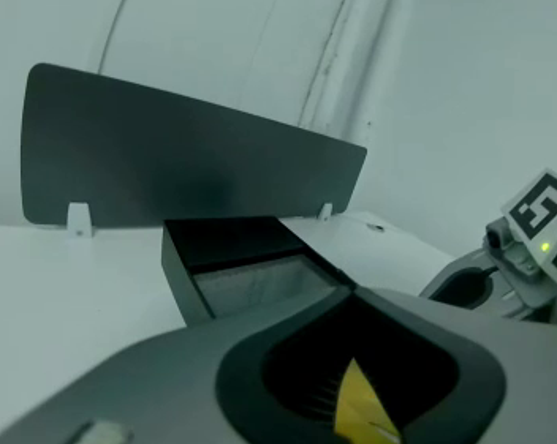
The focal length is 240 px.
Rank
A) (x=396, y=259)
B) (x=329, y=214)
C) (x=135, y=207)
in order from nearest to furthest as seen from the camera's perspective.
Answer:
(x=135, y=207), (x=396, y=259), (x=329, y=214)

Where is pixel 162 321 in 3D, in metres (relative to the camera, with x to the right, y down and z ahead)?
(-0.148, 0.127, 0.304)

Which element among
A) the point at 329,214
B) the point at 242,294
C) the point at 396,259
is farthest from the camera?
the point at 329,214

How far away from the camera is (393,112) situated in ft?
2.571

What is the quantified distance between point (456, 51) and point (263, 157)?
2.635 feet

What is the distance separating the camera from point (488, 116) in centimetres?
53.0

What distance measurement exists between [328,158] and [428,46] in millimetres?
640

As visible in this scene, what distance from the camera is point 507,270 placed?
0.469ft

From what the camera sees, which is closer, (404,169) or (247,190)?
(247,190)

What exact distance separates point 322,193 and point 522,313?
0.592 m

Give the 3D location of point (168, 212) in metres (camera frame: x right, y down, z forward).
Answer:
(-0.210, -0.013, 0.466)

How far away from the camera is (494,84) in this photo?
48.7cm

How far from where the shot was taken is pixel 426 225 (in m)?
0.765

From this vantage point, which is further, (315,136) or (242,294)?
(315,136)

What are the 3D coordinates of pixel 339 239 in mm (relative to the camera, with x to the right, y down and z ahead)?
(162, 51, 644)

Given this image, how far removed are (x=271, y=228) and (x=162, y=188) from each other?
20.8 centimetres

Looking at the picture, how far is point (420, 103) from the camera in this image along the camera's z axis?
2.290 ft

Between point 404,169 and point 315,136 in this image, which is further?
point 404,169

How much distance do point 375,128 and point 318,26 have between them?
418mm

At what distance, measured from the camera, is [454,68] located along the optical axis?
572 millimetres

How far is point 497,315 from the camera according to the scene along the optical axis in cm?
12.9

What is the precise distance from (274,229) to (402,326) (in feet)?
1.219

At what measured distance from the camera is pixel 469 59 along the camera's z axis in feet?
1.722
